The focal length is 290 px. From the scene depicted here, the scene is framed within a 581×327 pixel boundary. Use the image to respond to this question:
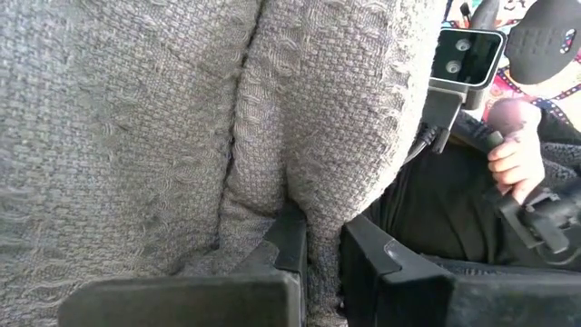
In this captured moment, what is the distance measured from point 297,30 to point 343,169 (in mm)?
44

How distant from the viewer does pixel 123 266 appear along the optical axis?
10.8 centimetres

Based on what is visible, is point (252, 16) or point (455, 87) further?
point (455, 87)

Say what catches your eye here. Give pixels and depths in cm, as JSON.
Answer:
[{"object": "towel", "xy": [317, 211], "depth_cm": 9.3}]

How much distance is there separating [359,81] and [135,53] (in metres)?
0.067

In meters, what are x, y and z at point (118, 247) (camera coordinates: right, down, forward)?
(-0.063, 0.029, 0.106)

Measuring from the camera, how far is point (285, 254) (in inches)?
2.65

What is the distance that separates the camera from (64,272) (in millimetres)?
100

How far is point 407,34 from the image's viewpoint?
8.4cm

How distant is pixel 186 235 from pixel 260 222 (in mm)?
32

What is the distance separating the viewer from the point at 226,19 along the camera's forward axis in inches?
3.63

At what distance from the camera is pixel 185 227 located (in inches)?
4.48

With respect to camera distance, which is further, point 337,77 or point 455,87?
point 455,87

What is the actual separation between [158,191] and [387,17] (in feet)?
0.310

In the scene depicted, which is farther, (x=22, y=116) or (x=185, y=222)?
(x=185, y=222)

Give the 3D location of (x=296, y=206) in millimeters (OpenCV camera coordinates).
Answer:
(1, 14, 103)

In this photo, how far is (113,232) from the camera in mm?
103

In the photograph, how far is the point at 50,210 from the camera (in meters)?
0.092
